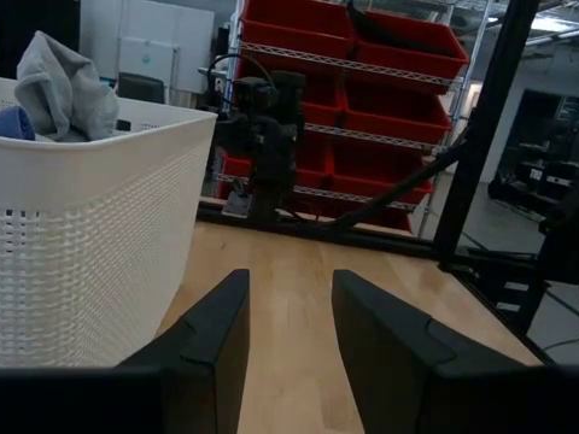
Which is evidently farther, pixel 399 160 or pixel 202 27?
pixel 202 27

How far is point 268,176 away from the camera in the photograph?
0.73m

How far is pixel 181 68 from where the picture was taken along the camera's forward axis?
4645 millimetres

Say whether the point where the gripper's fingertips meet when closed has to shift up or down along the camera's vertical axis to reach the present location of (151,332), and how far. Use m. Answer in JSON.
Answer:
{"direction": "down", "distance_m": 0.081}

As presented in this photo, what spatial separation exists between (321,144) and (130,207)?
1779 millimetres

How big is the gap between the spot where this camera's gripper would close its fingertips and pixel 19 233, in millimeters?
108

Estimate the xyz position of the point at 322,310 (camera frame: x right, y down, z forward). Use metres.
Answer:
(0.038, 0.111, 0.466)

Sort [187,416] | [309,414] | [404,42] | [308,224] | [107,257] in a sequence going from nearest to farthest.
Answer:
[187,416]
[107,257]
[309,414]
[308,224]
[404,42]

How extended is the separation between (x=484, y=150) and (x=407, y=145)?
1227 millimetres

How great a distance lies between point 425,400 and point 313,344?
1.148ft

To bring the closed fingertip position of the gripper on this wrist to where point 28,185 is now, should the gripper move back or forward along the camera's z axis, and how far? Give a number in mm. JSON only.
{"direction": "forward", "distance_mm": 24}

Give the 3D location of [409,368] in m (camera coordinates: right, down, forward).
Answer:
(0.020, 0.025, 0.066)

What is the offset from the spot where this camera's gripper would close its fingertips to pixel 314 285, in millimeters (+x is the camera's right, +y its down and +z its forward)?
(32, 75, 440)

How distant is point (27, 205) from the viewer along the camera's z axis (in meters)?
0.14

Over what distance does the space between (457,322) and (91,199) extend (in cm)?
50.5

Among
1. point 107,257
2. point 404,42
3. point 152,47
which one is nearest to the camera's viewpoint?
point 107,257

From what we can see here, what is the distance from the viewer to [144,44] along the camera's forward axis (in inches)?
177.67

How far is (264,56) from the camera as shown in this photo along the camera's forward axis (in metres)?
1.95

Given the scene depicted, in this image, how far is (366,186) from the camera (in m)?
1.87

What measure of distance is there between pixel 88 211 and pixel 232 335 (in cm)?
11.7

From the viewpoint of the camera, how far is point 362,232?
0.83m

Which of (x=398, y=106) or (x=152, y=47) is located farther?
(x=152, y=47)

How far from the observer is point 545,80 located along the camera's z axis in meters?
4.87

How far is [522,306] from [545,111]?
5.02 m

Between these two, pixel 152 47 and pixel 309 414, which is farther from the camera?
pixel 152 47

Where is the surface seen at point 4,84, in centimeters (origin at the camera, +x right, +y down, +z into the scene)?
(-34.6, -16.0, 44.5)

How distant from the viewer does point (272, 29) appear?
1.88 meters
